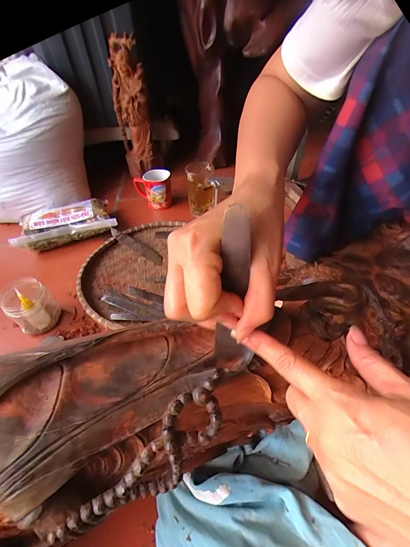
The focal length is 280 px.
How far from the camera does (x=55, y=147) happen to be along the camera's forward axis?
784 mm

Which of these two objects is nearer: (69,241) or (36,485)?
(36,485)

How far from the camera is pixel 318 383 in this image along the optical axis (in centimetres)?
17.3

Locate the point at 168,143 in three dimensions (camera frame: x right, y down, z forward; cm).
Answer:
(-13.7, -48.4, 105.4)

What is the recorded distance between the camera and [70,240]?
2.347 ft

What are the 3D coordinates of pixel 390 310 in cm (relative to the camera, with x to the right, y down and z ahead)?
(16.9, 3.4, 25.7)

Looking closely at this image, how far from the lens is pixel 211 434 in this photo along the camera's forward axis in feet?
0.68

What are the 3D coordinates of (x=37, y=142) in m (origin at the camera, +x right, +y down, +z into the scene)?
(-0.446, -0.348, 0.754)

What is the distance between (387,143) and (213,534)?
0.41 meters

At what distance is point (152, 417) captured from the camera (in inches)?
8.36

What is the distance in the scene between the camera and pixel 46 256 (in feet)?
2.29

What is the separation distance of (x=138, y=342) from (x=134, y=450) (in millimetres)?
82

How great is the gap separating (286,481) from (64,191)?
2.783ft

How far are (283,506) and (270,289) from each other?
10.92 inches

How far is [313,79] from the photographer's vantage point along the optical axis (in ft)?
0.89

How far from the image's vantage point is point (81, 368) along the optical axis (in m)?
0.22

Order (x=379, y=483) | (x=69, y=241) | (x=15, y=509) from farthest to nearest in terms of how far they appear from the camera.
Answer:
(x=69, y=241)
(x=15, y=509)
(x=379, y=483)

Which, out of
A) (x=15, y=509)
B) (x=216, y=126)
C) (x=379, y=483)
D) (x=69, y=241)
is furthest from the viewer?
(x=216, y=126)

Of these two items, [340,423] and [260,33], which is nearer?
[340,423]

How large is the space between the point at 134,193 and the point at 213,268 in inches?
31.33

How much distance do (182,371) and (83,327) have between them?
14.95 inches

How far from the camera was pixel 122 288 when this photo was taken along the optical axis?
1.920 feet

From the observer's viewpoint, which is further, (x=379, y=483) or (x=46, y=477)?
(x=46, y=477)
